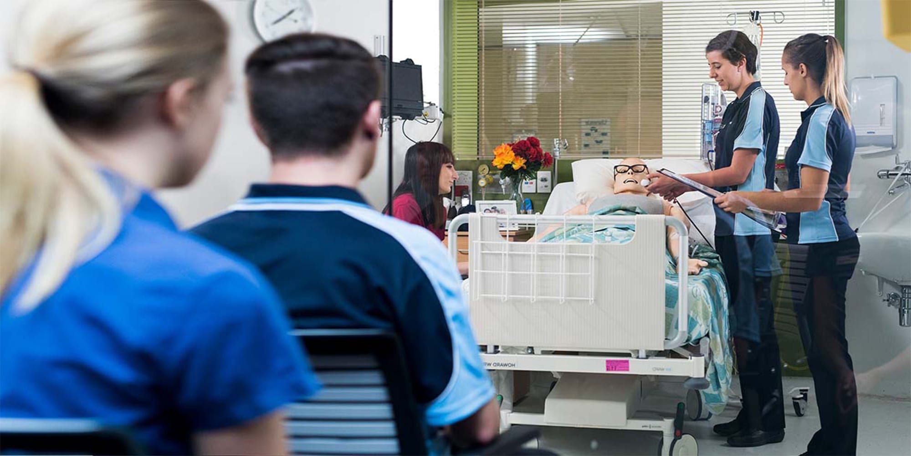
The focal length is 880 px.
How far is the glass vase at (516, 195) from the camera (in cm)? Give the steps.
Endpoints: (517, 177), (517, 211)
Actual size ≈ 11.7 cm
Apparent size = 211 - 177 = 34 px
Depth = focal length × actual size / apparent size = 880 × 11.7 / 34 = 302.8 cm
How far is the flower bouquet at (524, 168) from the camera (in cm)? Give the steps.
Endpoints: (547, 151), (510, 199)
Actual size ≈ 20.4 cm
Apparent size = √((547 - 510)² + (199 - 151)²) = 61 px
Depth = focal length × actual size / apparent size = 880 × 20.4 / 61 = 294.3 cm
